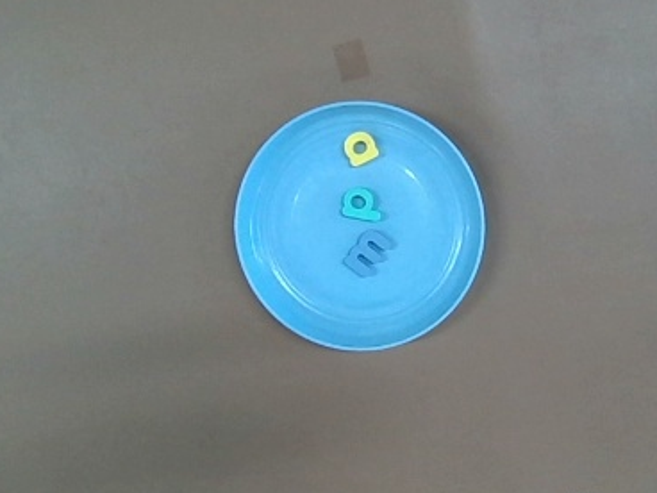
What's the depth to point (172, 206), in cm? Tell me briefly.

Point (172, 206) is at a depth of 58.6 cm.

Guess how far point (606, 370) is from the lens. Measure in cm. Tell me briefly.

The distance between the lens and point (606, 370) is 55.7 cm.

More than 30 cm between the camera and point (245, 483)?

yes

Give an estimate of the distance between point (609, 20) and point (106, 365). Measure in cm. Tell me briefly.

In the real scene, point (609, 20) and point (106, 365) are separated by 50.2 cm, point to point.

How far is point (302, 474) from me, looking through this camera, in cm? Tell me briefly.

The camera is separated from point (302, 474) by 59.8 cm.

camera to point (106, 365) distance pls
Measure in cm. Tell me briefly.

The distance between the lens and point (106, 365) is 60.8 cm.

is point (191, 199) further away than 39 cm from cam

yes

